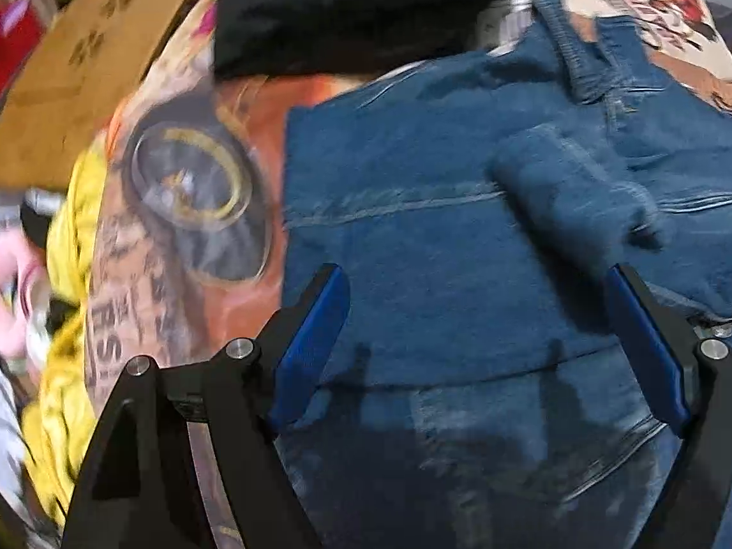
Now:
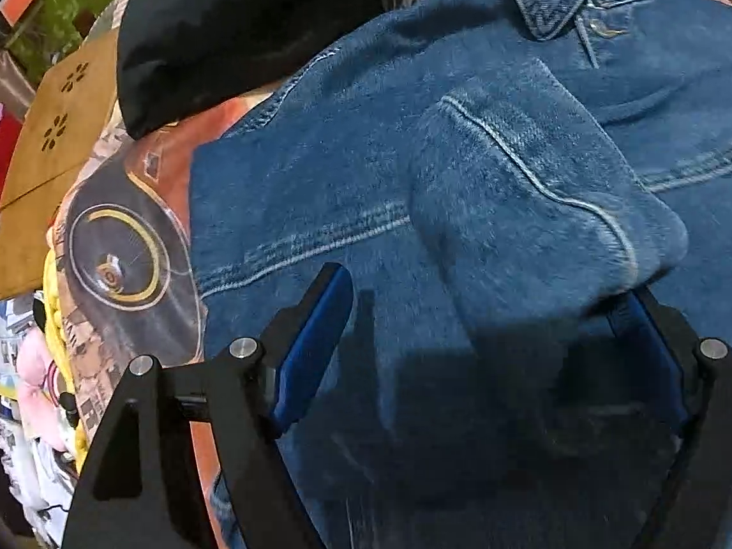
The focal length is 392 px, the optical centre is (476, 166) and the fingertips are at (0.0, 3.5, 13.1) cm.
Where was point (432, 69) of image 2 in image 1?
[504, 103]
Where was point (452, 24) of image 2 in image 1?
[522, 75]
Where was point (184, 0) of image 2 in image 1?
out of view
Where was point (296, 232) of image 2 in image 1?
[398, 188]
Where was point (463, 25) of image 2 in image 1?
[529, 78]
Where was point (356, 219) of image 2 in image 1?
[446, 189]
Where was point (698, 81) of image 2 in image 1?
[682, 154]
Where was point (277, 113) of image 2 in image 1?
[379, 100]
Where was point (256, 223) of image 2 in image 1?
[354, 176]
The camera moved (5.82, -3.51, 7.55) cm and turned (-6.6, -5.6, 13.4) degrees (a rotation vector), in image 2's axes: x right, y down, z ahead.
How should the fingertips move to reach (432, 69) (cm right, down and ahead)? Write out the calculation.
Same point in image 1: (504, 103)
Lens distortion: small
Without the rotation = (504, 103) rotated by (6.6, 5.6, -13.4) degrees = (522, 46)
Shift in x = 522 - 432 = 90 px
Pixels from centre = 522 - 476 = 46 px
Depth = (focal length × move right - pixels from centre × move ahead) / shift = (392 × 5.82 - 46 × 7.55) / 90 = (2281.44 - 347.3) / 90 = 1934.14 / 90 = 21.5 cm
Right of the camera = (x - centre x) × depth / focal length = (432 - 476) × 21.5 / 392 = -2.4 cm
Down from the camera = (y - centre y) × depth / focal length = (69 - 166) × 21.5 / 392 = -5.3 cm
From the fingertips = (right, down, depth) - fingertips = (-2.4, -5.3, 21.5) - (0.0, 3.5, 13.1) = (-2.4, -8.8, 8.4) cm
If I closed now, would that point be between the fingertips? no
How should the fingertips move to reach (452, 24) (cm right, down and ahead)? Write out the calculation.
Same point in image 1: (522, 75)
Lens distortion: small
Without the rotation = (522, 75) rotated by (6.6, 5.6, -13.4) degrees = (534, 11)
Shift in x = 534 - 452 = 82 px
Pixels from centre = 534 - 476 = 58 px
Depth = (focal length × move right - pixels from centre × move ahead) / shift = (392 × 5.82 - 58 × 7.55) / 82 = (2281.44 - 437.9) / 82 = 1843.54 / 82 = 22.5 cm
Right of the camera ≈ -1.5 cm
Down from the camera ≈ -8.5 cm
From the fingertips = (right, down, depth) - fingertips = (-1.5, -8.5, 22.5) - (0.0, 3.5, 13.1) = (-1.5, -12.0, 9.4) cm
If I closed now, would that point be between the fingertips? no
